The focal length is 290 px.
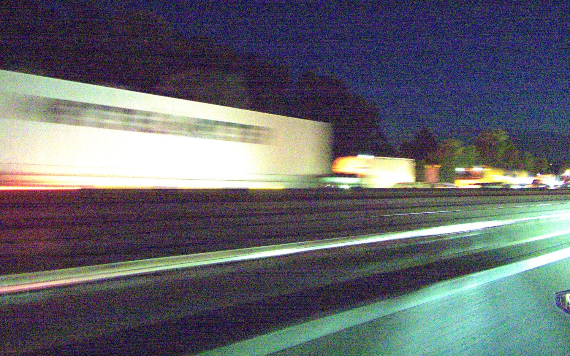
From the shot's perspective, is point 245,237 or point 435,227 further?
point 435,227

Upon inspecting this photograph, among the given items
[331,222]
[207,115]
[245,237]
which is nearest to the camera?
[245,237]

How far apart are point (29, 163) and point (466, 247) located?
37.7 ft

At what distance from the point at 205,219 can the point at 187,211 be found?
0.81ft

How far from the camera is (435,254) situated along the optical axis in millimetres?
5743

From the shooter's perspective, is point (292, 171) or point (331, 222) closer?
point (331, 222)

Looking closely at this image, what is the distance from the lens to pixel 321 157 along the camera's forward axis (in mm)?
13704

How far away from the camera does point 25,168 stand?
27.0 feet

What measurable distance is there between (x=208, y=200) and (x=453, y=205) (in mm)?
5657

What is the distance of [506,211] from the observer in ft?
27.1

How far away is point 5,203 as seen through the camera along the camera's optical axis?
112 inches

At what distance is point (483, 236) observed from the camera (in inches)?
291

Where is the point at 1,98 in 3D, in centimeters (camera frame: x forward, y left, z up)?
(798, 780, 214)

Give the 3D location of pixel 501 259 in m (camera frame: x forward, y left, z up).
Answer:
(5.79, -4.25, -1.51)

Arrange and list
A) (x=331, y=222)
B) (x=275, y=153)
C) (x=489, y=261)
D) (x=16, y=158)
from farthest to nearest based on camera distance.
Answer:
(x=275, y=153), (x=16, y=158), (x=489, y=261), (x=331, y=222)

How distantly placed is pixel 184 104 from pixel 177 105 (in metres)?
0.27

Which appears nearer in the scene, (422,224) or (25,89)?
(422,224)

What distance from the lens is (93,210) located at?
9.98 feet

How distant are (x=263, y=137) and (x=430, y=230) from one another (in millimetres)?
7217

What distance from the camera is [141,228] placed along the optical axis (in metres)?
3.25

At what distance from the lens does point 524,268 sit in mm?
5168

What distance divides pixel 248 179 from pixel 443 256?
7820 mm

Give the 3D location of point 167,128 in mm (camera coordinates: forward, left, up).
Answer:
(10233, 4186, 1728)
